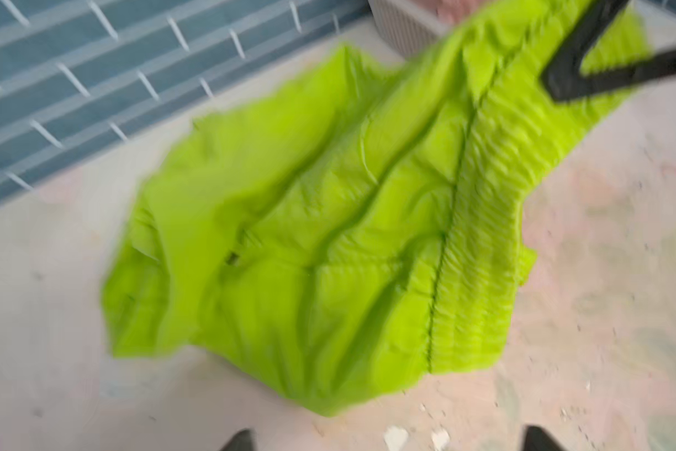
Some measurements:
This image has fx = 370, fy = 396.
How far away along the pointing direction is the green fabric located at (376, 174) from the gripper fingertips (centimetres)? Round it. Approx. 16 centimetres.
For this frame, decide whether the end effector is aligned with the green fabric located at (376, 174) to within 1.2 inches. yep
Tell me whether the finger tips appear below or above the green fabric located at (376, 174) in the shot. Below.
